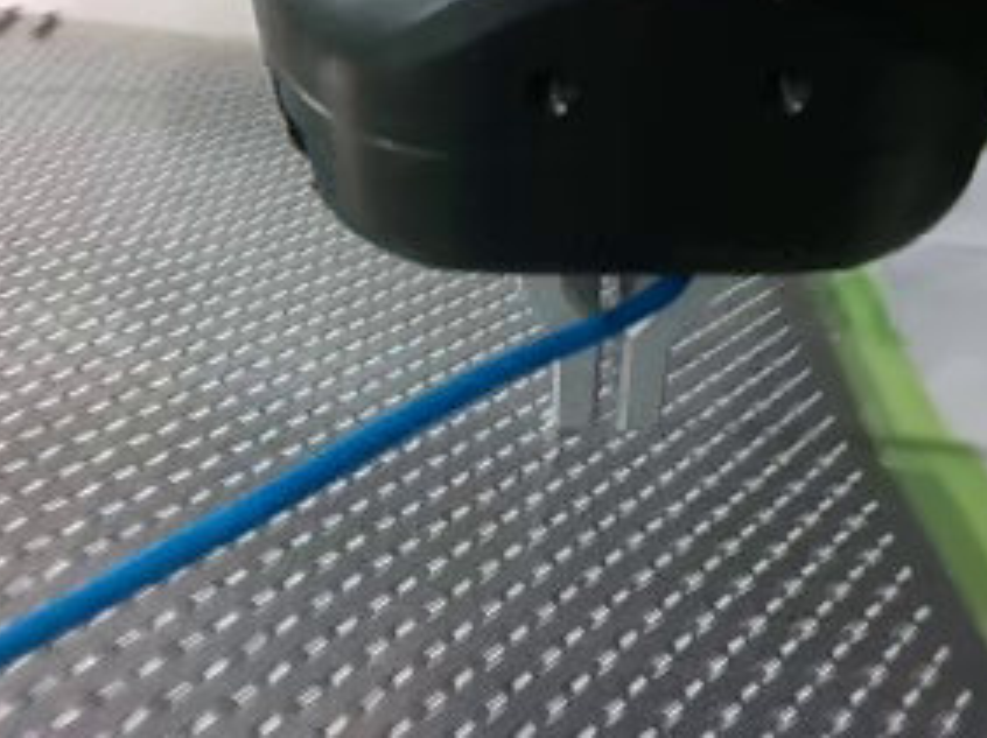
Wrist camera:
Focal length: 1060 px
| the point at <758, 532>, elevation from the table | 0 mm |
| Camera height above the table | 284 mm |
